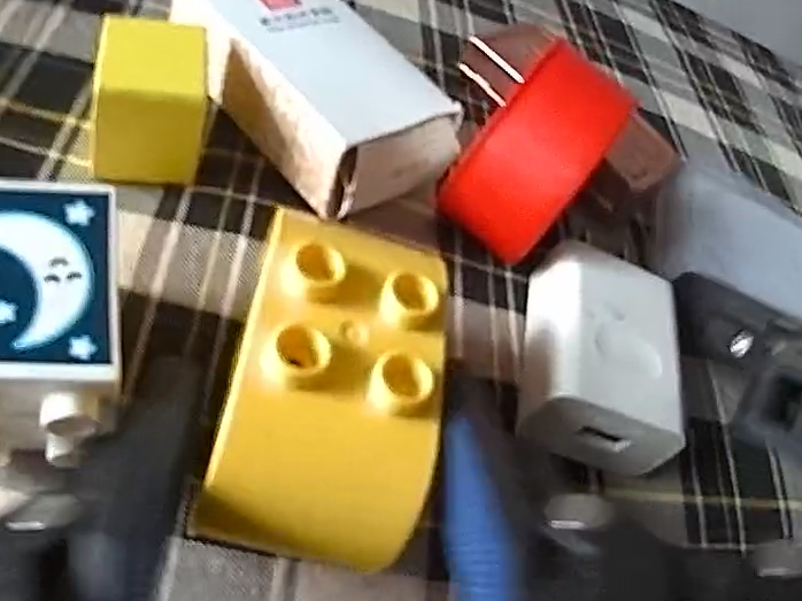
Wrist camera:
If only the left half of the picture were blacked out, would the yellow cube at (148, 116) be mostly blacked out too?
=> yes
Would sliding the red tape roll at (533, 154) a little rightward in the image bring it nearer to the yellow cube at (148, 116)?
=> no
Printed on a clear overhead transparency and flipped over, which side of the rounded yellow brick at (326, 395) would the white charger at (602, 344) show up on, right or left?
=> left
